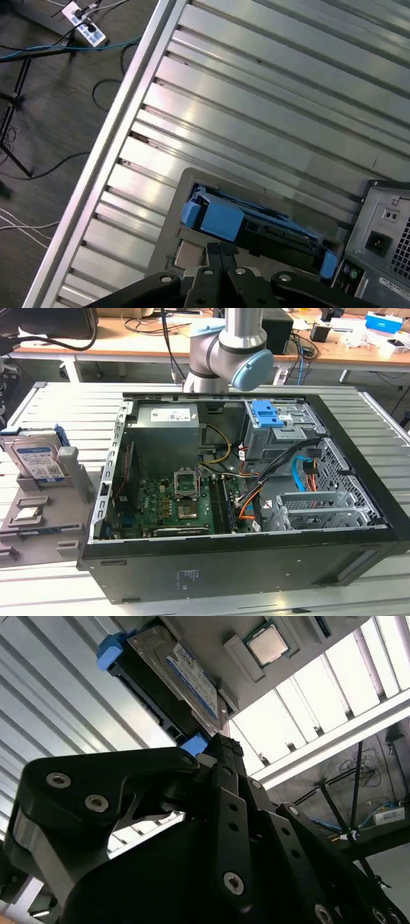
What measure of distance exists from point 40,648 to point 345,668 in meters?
0.347

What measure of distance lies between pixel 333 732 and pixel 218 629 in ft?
0.628

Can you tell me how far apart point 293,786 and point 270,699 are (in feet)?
3.784

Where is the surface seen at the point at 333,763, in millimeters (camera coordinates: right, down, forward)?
(633, -33, 1312)

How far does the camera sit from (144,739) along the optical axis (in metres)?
0.356

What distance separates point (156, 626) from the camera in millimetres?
220

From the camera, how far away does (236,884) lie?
2.59 inches

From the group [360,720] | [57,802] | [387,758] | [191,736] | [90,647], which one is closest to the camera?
[57,802]

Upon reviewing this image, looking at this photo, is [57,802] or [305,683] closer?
[57,802]

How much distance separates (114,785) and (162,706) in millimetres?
98

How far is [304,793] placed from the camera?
4.633 feet

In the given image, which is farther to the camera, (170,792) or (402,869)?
(402,869)

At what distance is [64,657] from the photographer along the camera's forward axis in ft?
0.993

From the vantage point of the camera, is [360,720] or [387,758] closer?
[360,720]

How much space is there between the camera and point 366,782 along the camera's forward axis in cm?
136.6

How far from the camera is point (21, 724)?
35.1cm

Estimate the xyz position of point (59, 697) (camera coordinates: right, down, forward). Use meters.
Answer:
(-0.179, -0.090, 0.328)

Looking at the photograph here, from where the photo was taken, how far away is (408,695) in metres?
0.311

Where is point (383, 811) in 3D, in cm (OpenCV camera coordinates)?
(97.4, 22.4, 143.9)

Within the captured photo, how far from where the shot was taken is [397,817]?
1443 mm

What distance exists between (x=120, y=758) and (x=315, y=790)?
1412 millimetres

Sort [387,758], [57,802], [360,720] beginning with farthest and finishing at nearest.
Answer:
[387,758] → [360,720] → [57,802]

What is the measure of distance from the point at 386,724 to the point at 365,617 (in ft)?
0.451
